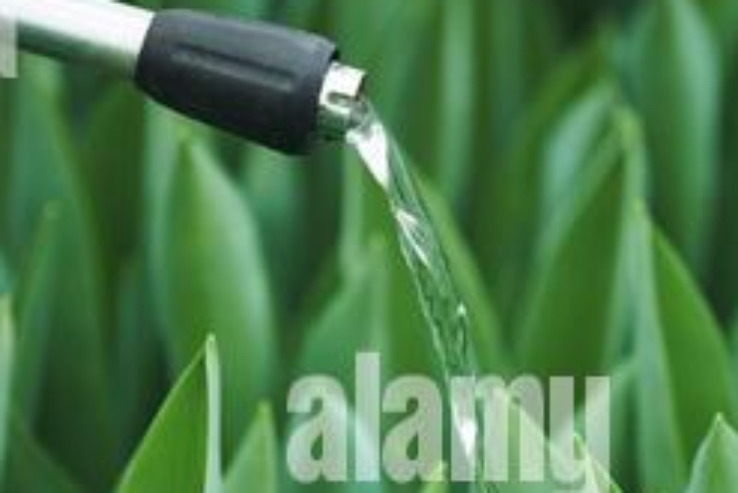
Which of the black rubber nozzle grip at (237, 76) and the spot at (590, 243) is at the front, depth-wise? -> The black rubber nozzle grip at (237, 76)
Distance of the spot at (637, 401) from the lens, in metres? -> 1.284 metres
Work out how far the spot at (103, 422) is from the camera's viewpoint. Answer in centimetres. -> 137.9 centimetres
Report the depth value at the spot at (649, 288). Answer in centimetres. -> 126.6 centimetres
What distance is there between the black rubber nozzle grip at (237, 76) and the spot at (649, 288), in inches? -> 7.9 inches
